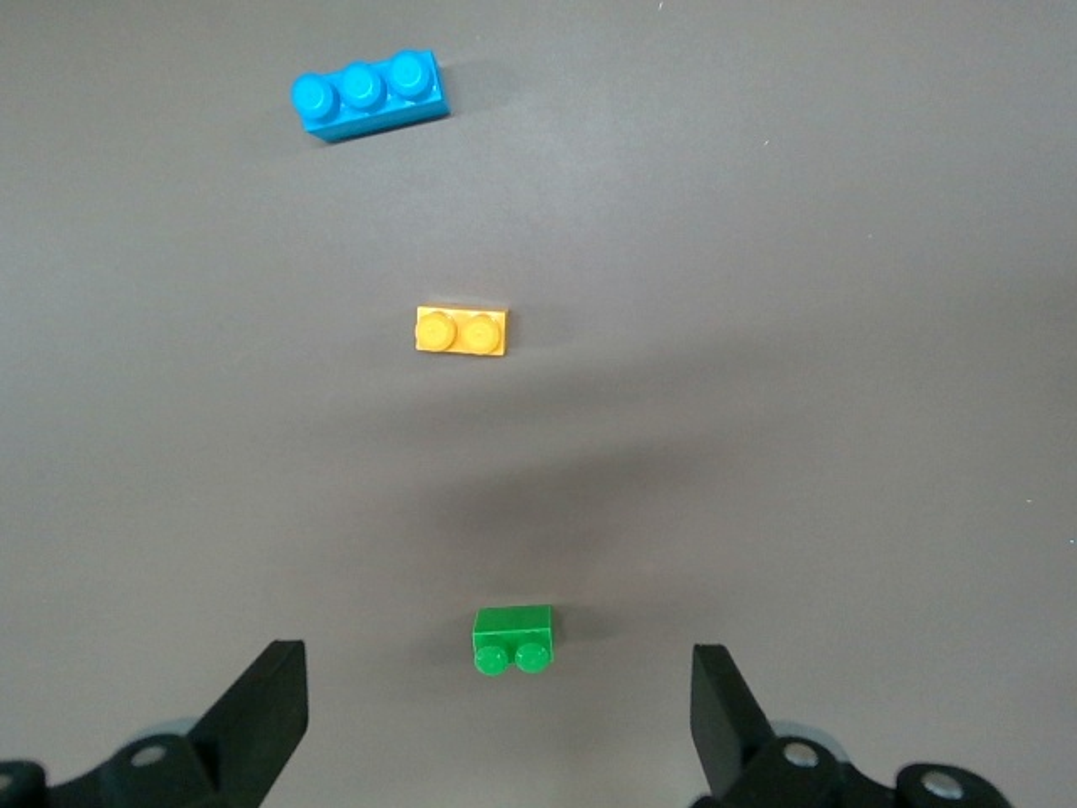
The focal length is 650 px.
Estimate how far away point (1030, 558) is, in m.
0.54
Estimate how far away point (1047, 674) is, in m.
0.57
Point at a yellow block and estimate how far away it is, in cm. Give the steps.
Pixel: (446, 329)
Edge pixels: (416, 327), (504, 333)
Apparent size = √((504 − 416)² + (333 − 327)²) = 88 px
Physical size ≈ 6.2 cm
Distance = focal length × physical size ÷ apparent size = 650 × 6.2 ÷ 88 = 45.8 cm
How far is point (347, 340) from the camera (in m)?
0.50
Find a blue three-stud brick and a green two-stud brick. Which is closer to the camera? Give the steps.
Blue three-stud brick: pixel (360, 100), depth ≈ 41.2 cm
Green two-stud brick: pixel (510, 635), depth ≈ 51.6 cm
Compare the depths: 41.2 < 51.6
Answer: blue three-stud brick
